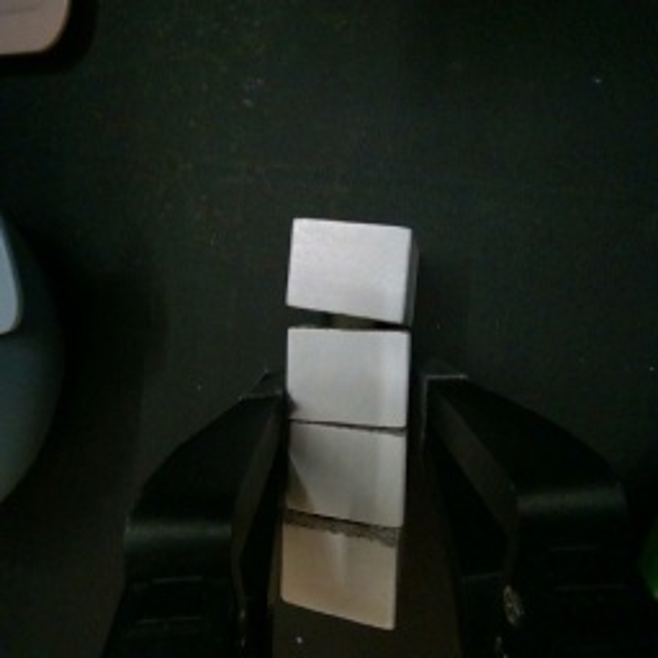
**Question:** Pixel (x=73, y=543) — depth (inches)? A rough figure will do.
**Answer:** 8 in

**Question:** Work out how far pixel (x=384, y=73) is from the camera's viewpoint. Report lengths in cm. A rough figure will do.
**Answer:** 17 cm

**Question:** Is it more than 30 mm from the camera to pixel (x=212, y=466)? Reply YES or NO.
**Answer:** YES

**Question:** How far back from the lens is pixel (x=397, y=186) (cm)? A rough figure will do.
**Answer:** 17 cm

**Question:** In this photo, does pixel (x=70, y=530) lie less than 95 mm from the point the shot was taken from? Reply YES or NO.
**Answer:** NO

